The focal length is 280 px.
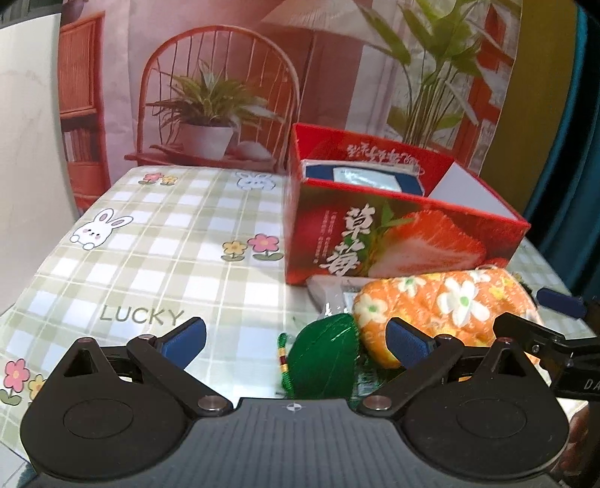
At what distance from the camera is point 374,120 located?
58.5 centimetres

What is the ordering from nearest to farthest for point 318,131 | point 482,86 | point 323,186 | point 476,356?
point 476,356 < point 323,186 < point 318,131 < point 482,86

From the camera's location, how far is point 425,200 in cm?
24.5

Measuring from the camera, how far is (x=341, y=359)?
17.7 cm

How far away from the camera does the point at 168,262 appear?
313 millimetres

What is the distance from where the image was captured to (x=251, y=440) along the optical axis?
4.7cm

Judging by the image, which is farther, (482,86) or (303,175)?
(482,86)

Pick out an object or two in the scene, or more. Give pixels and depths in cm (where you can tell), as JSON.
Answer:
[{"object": "box", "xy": [394, 240], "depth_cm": 27.5}, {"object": "clear plastic packet", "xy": [330, 293]}, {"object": "pouch", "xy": [443, 304], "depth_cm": 22.6}]

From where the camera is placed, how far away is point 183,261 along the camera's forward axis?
31.7 centimetres

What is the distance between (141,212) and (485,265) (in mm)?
498

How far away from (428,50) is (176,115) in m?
0.627

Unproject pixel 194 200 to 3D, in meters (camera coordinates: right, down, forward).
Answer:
(-0.163, -0.082, 0.433)

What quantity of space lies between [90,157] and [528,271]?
1182 millimetres

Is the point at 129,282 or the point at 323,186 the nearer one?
the point at 323,186

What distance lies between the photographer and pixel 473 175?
0.390m

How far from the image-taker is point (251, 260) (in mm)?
339

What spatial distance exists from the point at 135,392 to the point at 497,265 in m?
0.402

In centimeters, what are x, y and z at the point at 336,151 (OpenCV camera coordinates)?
(7.0, -16.4, 43.8)
